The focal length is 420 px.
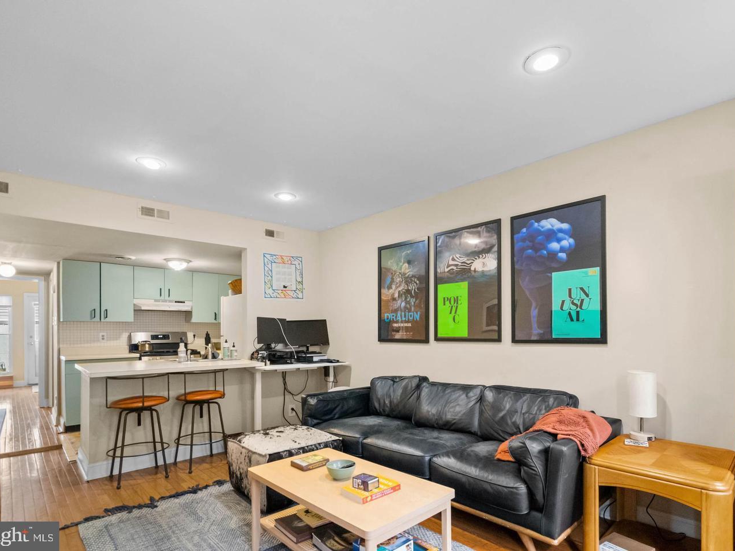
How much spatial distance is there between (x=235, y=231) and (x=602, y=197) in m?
3.77

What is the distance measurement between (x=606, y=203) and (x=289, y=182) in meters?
2.59

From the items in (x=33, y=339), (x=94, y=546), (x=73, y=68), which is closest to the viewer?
(x=73, y=68)

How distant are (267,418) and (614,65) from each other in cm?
481

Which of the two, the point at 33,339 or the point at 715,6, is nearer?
the point at 715,6

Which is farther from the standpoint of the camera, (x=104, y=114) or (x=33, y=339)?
(x=33, y=339)

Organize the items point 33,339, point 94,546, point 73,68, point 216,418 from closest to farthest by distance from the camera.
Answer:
1. point 73,68
2. point 94,546
3. point 216,418
4. point 33,339

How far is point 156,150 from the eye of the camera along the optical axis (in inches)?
123

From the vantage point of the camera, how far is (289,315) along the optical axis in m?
5.35

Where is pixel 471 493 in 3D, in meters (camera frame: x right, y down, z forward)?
(0.63, 1.32, 2.51)

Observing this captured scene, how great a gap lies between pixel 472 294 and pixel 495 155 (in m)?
1.22

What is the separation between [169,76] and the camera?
223cm

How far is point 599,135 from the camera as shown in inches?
113

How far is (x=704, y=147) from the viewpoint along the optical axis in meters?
2.48

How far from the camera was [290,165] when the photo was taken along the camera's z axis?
3.44m

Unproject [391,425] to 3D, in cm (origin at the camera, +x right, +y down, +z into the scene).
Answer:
(21, 132, 367)

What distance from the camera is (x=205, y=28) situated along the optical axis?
1.88 metres

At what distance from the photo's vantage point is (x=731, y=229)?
2.36 meters

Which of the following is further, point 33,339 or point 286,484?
point 33,339

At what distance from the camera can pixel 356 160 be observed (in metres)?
3.36

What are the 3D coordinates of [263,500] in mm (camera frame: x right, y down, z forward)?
(-720, 1570, 2959)

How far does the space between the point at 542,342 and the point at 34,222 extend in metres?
4.44

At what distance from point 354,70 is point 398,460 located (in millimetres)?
2523
